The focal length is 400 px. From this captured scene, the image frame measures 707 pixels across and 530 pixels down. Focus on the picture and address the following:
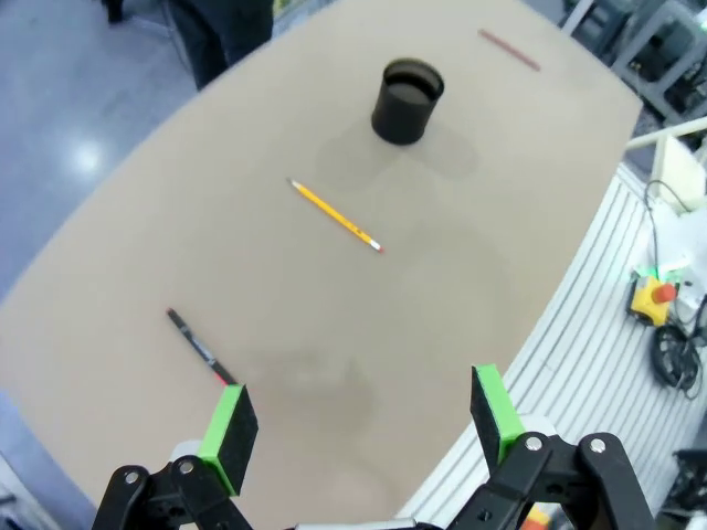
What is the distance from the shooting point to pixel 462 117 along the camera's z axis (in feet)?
1.934

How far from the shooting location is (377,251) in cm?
51.6

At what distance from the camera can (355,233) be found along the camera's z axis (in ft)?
1.692

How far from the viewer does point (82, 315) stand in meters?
0.447

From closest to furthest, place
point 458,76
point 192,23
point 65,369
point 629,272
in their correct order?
1. point 65,369
2. point 458,76
3. point 629,272
4. point 192,23

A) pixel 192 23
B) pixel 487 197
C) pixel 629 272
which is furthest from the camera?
pixel 192 23

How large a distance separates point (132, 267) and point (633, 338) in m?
0.901

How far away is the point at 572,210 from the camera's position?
57.2 centimetres

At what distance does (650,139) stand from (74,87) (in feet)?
8.440

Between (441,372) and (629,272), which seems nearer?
(441,372)

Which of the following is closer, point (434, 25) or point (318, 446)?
point (318, 446)

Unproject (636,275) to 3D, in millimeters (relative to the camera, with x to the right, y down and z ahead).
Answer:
(595, 7, 700)

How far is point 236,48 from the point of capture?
111.0cm

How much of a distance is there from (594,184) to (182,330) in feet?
2.210

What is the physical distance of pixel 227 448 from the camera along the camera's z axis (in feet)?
0.354

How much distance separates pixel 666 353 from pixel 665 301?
0.141 meters

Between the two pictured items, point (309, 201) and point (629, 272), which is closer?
point (309, 201)

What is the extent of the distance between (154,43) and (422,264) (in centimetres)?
201.8

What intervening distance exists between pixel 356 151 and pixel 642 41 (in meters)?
2.167

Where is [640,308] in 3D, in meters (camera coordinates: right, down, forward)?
(0.561, 0.072, 0.647)

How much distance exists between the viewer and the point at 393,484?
44.4 cm

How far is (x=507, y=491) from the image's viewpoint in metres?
0.077

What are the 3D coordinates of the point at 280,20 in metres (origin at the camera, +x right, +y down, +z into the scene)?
(-0.343, -1.155, 1.569)
